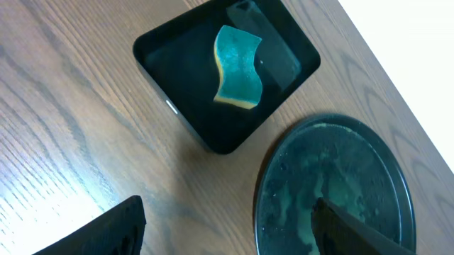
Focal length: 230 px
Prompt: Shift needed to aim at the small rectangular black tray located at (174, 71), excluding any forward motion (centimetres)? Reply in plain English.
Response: Needs 7.8 cm to the left and 0.0 cm up to point at the small rectangular black tray located at (174, 71).

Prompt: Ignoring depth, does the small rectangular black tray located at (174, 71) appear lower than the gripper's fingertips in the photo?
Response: No.

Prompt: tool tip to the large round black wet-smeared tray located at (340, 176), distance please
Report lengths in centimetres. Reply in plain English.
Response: Around 38.1 cm to the large round black wet-smeared tray located at (340, 176).

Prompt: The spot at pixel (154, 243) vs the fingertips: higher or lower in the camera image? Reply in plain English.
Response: The spot at pixel (154, 243) is lower in the camera image.

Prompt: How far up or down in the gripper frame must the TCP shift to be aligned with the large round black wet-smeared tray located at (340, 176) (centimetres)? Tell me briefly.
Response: Move 18.8 cm down.

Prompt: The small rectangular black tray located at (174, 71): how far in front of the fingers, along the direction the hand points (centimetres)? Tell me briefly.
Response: 26.2 cm in the pointing direction.

